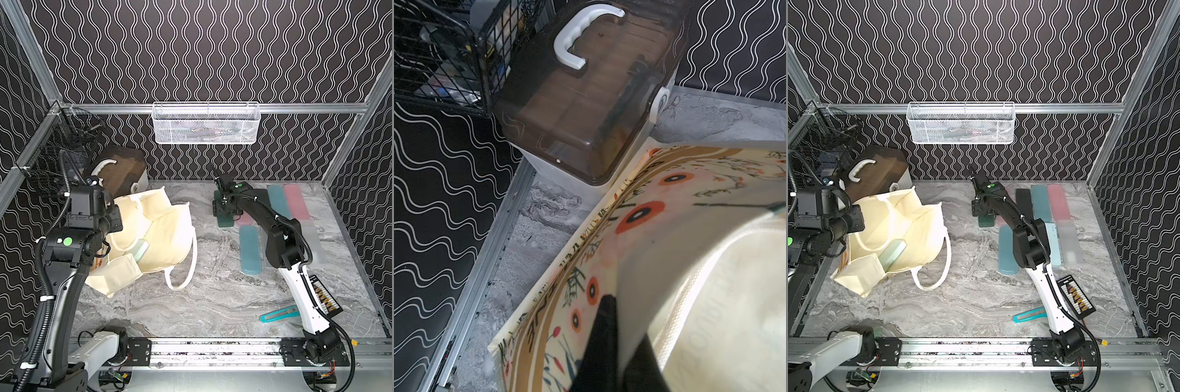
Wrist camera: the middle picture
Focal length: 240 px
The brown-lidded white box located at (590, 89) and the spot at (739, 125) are thirty-eight centimetres apart.
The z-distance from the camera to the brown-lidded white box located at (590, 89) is twenty-nine centimetres.
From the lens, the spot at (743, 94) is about fifty-one centimetres away.
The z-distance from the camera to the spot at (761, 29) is thirty-nine centimetres.
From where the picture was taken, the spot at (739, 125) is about forty-eight centimetres away.
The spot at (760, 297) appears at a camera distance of twenty-one centimetres.
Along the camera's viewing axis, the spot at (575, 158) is twenty-nine centimetres out.
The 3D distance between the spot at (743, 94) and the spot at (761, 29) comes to fifteen centimetres.
